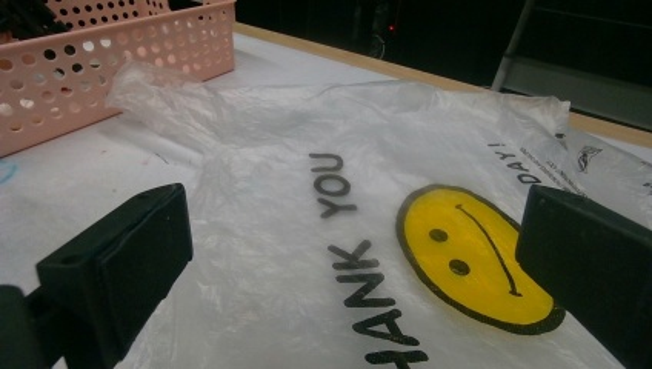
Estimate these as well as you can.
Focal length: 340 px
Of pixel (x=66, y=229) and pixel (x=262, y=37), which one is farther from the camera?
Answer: pixel (x=262, y=37)
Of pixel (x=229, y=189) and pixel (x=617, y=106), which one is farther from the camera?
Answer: pixel (x=617, y=106)
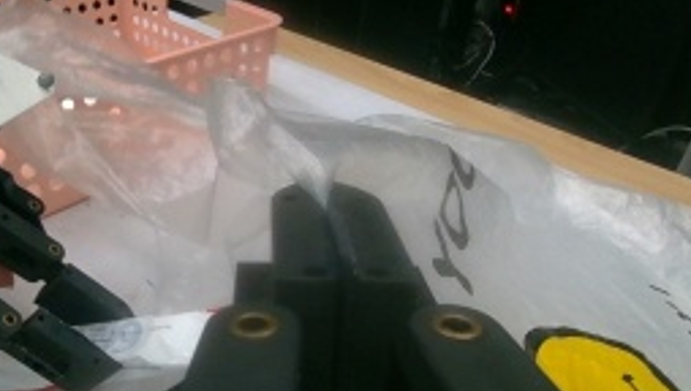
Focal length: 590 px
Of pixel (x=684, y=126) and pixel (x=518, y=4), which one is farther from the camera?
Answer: pixel (x=518, y=4)
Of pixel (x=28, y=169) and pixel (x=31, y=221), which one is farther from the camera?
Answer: pixel (x=28, y=169)
